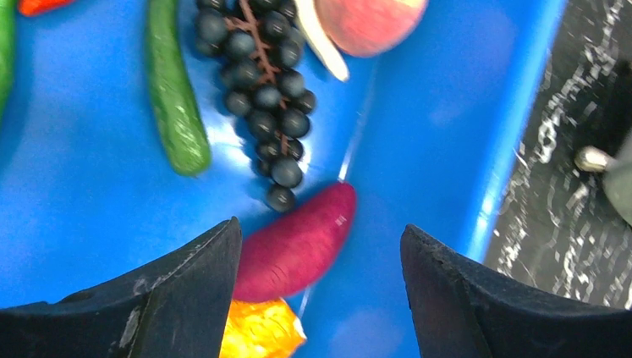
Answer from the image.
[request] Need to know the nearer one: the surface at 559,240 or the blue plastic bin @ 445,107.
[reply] The blue plastic bin @ 445,107.
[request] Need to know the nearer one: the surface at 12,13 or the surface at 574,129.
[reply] The surface at 12,13.
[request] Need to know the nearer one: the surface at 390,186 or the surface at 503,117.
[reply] The surface at 503,117.
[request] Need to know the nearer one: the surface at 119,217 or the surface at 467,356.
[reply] The surface at 467,356.
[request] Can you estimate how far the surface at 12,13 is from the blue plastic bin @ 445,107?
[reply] About 9.6 inches.
